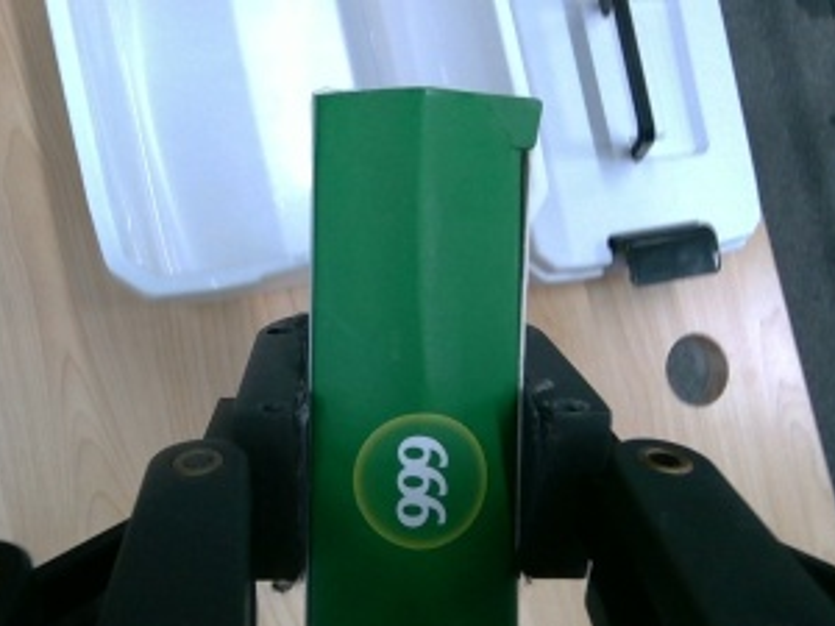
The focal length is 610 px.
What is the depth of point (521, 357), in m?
0.082
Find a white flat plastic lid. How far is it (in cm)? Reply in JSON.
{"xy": [622, 126], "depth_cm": 37.4}
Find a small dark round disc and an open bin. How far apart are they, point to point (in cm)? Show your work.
Small dark round disc: pixel (697, 368), depth ≈ 40.7 cm
Open bin: pixel (190, 140), depth ≈ 34.4 cm
Gap across the image ≈ 35.2 cm
Depth gap = 40.7 - 34.4 = 6.3 cm
Straight-line distance = sqrt(gap across the image^2 + depth gap^2) = sqrt(35.2^2 + 6.3^2) = 35.8 cm
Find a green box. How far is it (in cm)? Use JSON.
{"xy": [418, 349], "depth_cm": 8.0}
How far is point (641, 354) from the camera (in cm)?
39.5
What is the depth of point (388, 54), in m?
0.364
